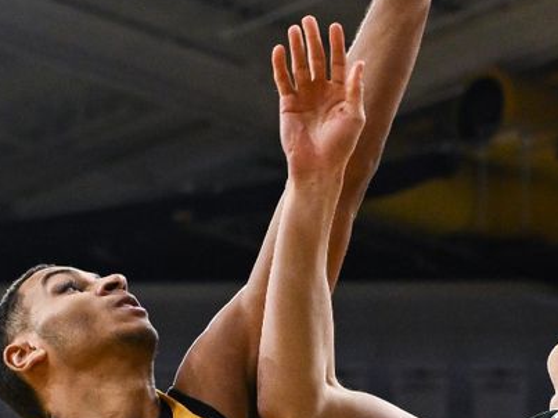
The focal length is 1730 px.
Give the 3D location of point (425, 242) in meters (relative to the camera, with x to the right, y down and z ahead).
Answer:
(1.25, 0.29, 14.65)

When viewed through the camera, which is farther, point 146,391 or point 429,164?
point 429,164

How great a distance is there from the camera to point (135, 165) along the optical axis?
48.1ft

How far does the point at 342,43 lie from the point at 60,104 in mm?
10595

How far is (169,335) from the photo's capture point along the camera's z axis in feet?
47.4

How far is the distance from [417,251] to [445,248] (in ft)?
0.94

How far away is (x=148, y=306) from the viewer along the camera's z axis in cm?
1438

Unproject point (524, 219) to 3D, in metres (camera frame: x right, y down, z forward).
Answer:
(1.85, 0.08, 13.00)

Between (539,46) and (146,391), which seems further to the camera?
(539,46)

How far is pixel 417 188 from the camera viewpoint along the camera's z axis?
12588 mm

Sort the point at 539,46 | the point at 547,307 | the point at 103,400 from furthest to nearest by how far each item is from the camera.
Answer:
1. the point at 547,307
2. the point at 539,46
3. the point at 103,400

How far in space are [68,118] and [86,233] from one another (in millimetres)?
946

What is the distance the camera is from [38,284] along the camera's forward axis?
11.8ft

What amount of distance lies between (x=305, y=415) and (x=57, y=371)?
0.53 metres

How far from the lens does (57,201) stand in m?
15.7

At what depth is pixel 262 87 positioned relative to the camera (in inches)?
486

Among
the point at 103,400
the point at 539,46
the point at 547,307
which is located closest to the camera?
the point at 103,400

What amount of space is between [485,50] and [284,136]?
862 cm

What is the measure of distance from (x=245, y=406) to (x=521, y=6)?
8067 mm

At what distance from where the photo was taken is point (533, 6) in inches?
438

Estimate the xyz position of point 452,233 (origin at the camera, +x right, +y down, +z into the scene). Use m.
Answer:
(1.38, 0.19, 13.70)

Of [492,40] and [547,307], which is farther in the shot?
[547,307]

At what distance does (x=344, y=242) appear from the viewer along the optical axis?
3.63 m
